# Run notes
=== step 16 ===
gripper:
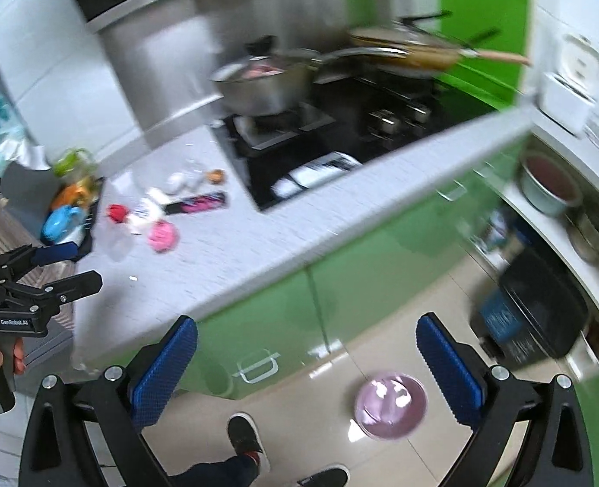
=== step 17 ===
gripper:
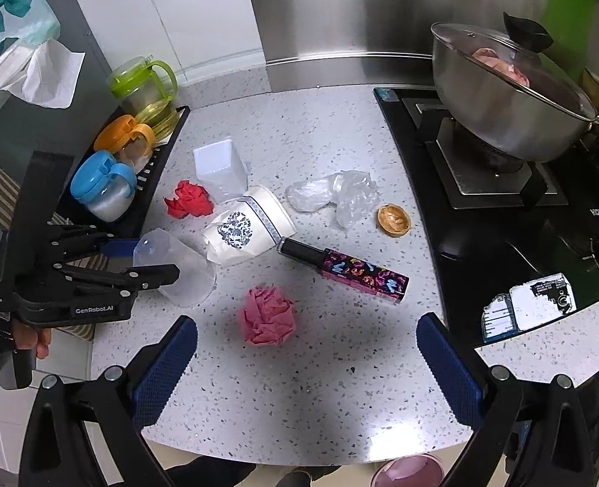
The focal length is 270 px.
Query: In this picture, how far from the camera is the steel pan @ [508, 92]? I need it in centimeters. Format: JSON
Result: {"result_cm": 14.8}
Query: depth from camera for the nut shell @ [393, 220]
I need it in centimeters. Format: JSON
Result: {"result_cm": 26.3}
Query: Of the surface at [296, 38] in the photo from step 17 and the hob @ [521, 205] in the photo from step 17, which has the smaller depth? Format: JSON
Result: {"result": "hob @ [521, 205] in the photo from step 17"}
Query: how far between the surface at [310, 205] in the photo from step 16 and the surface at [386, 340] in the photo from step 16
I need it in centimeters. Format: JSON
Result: {"result_cm": 80.4}
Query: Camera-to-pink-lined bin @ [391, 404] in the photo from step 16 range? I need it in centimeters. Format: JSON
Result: {"result_cm": 74.6}
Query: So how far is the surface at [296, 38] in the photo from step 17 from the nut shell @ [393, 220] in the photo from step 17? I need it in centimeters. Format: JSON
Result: {"result_cm": 34.1}
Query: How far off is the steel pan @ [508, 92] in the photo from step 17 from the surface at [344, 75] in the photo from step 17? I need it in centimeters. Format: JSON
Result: {"result_cm": 31.6}
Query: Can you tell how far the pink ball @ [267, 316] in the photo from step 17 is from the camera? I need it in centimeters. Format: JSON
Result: {"result_cm": 21.3}
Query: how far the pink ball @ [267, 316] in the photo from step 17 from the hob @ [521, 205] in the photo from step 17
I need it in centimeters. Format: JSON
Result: {"result_cm": 32.0}
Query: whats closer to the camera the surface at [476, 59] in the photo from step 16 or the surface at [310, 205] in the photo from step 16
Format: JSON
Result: {"result": "surface at [310, 205] in the photo from step 16"}
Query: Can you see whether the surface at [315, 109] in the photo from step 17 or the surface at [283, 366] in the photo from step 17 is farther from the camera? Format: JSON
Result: {"result": "surface at [315, 109] in the photo from step 17"}
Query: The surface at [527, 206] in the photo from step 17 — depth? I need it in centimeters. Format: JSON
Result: {"result_cm": 23.6}
